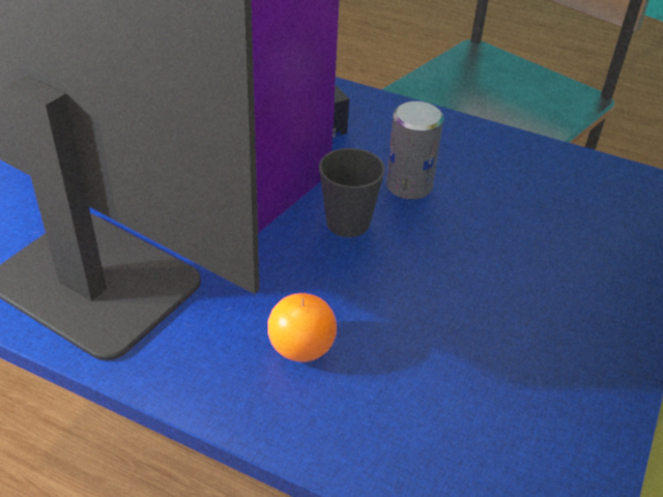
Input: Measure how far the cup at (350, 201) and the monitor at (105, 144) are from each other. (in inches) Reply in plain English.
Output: About 13.0 inches, straight-line.
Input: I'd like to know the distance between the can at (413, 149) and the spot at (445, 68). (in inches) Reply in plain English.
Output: Estimated: 41.0 inches.
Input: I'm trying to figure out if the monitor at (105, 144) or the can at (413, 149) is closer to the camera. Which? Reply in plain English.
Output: The monitor is the nearer one.
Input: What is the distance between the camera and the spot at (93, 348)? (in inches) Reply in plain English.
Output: 35.1 inches or so.
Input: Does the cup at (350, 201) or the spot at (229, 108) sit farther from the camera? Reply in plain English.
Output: Probably the cup at (350, 201).
